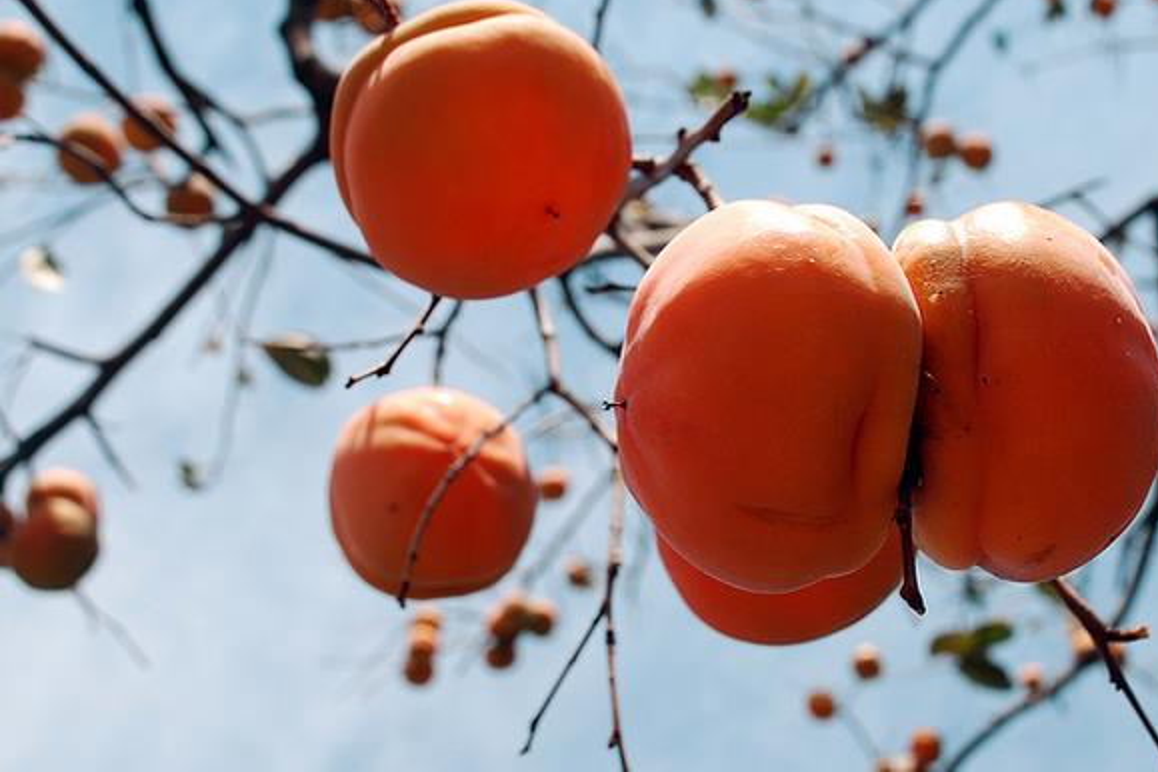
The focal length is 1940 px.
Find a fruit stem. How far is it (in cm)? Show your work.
Position in the image: (907, 531)
Opposite edges: (915, 433), (915, 613)
Span in pixels = 613 - 433 = 180 px
Real span ≈ 3.5 cm
Distance from the camera = focal length × real span / span in pixels = 1940 × 3.5 / 180 = 37.7 cm
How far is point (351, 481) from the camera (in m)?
0.556
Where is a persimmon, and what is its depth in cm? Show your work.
Position in the image: (771, 393)
Opposite edges: (759, 589), (779, 205)
Span in pixels = √((779 - 759)² + (589 - 205)²) = 385 px
Real span ≈ 7.3 cm
Distance from the camera = focal length × real span / span in pixels = 1940 × 7.3 / 385 = 36.8 cm
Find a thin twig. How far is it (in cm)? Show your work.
Position in the image: (399, 349)
Opposite edges: (349, 389), (439, 297)
Span in pixels = √((439 - 349)² + (389 - 297)²) = 129 px
Real span ≈ 3.0 cm
Distance from the camera = focal length × real span / span in pixels = 1940 × 3.0 / 129 = 45.1 cm
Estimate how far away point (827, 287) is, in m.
0.368
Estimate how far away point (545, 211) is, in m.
0.433
